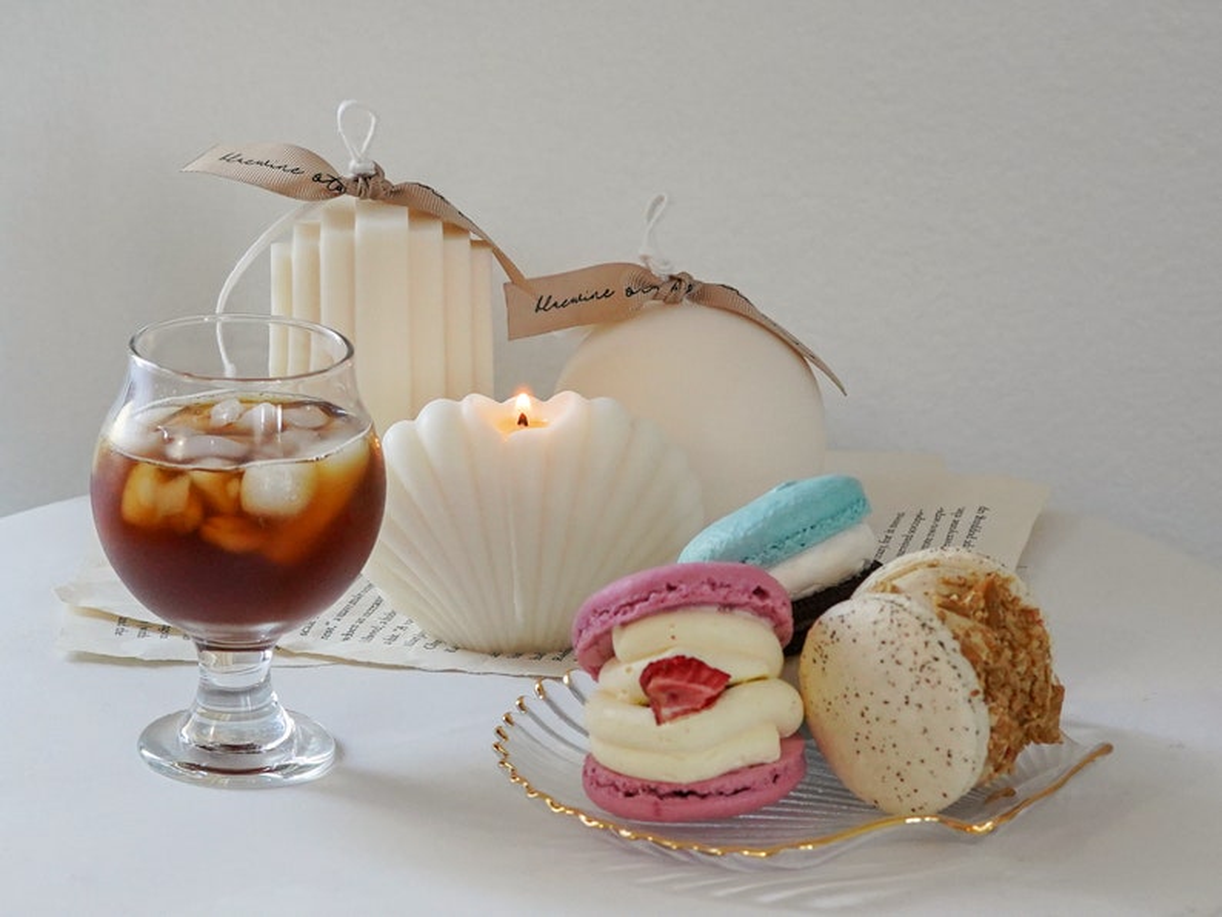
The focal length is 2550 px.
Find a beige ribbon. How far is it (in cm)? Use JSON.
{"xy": [625, 300], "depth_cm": 68.7}
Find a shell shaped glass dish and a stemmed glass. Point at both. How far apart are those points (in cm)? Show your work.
Shell shaped glass dish: pixel (770, 828), depth ~ 53.0 cm
Stemmed glass: pixel (239, 522), depth ~ 54.0 cm
Difference across the image ~ 12.8 cm
Depth difference = 54.0 - 53.0 = 1.0 cm
Distance = sqrt(difference across the image**2 + depth difference**2) = sqrt(12.8**2 + 1.0**2) = 12.8 cm
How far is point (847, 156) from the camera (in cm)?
88.0
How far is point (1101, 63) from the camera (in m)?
0.85
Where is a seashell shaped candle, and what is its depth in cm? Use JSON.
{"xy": [524, 516], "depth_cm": 62.6}
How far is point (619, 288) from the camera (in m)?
0.69
